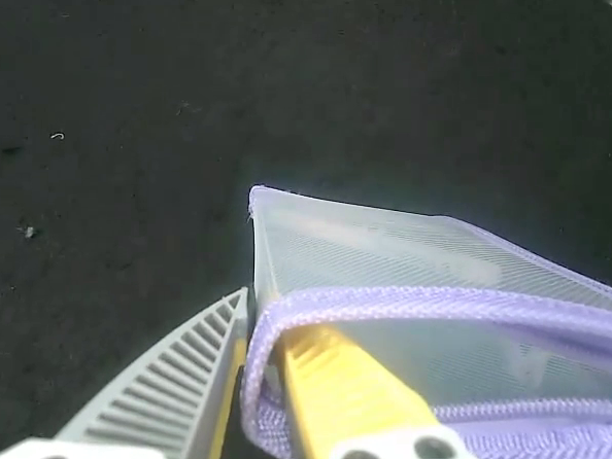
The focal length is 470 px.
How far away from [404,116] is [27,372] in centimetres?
27.2

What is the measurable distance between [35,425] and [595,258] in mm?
347

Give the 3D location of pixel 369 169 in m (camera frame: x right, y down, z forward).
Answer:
(0.040, -0.038, 0.296)

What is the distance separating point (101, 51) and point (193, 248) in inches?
5.42

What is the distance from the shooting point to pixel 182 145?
0.950 ft

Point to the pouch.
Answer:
(395, 256)

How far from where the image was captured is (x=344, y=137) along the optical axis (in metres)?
0.30

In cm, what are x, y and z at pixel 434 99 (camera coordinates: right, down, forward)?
(8.3, -8.4, 30.4)

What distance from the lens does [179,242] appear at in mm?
282

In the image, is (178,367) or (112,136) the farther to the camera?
(112,136)

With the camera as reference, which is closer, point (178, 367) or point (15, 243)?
point (178, 367)

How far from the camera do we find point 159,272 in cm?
27.9

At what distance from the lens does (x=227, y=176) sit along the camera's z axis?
289 mm

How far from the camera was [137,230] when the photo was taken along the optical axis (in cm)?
28.1

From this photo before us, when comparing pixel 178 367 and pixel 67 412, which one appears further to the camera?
pixel 67 412

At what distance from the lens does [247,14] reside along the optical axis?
0.992ft

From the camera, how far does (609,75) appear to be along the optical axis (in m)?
0.31

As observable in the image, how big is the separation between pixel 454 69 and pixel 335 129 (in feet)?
0.29
